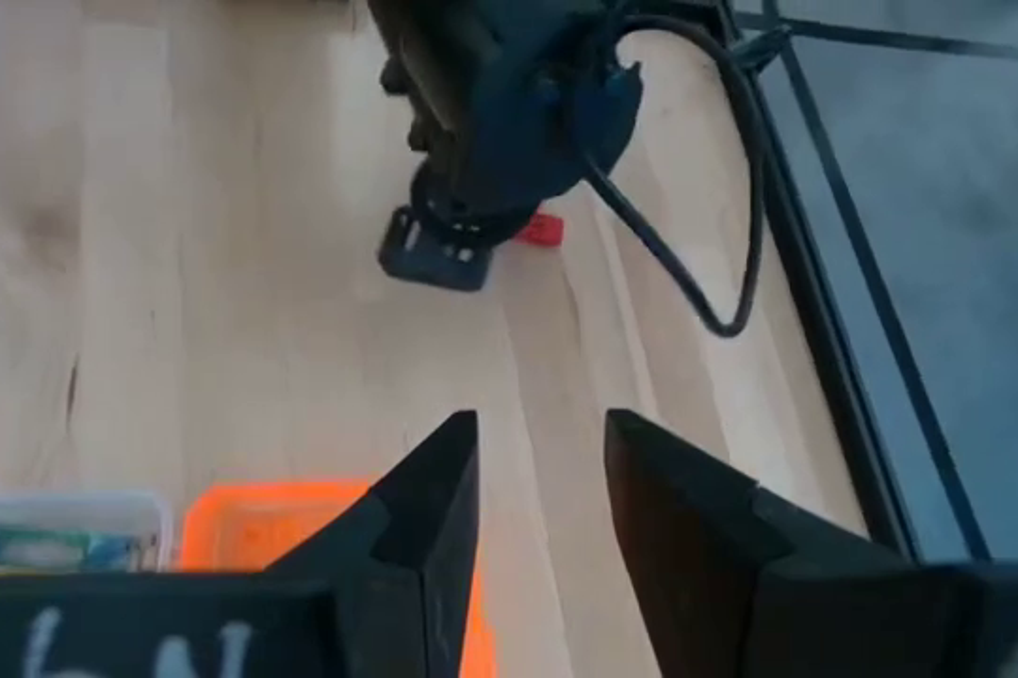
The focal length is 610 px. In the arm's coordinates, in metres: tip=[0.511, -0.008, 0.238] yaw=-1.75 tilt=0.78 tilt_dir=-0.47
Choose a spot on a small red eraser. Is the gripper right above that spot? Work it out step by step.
Small red eraser: pixel (545, 234)
Spot straight below the gripper: (381, 538)
Offset right in the picture: about 0.096 m
Offset up in the picture: about 0.196 m
Picture right, in the arm's axes = (cos(yaw), sin(yaw)) = (cos(-1.75), sin(-1.75)) = (-0.178, -0.984)
Picture up, in the arm's axes = (-sin(yaw), cos(yaw)) = (0.984, -0.178)
Move = offset right * picture right + offset up * picture up = 0.096 * (-0.178, -0.984) + 0.196 * (0.984, -0.178) = (0.176, -0.129) m
New position = tip + move = (0.511, -0.008) + (0.176, -0.129) = (0.687, -0.137) m
Distance to move = sqrt(0.176^2 + (-0.129)^2) = 0.218 m
Lined up (within 0.02 m)? 0.218 >= 0.02, so no
